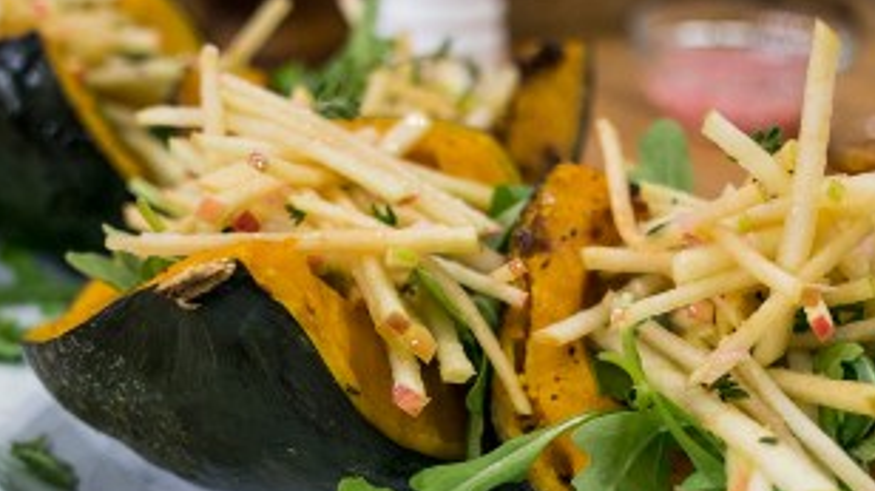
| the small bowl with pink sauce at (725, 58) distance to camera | 86.0 cm |
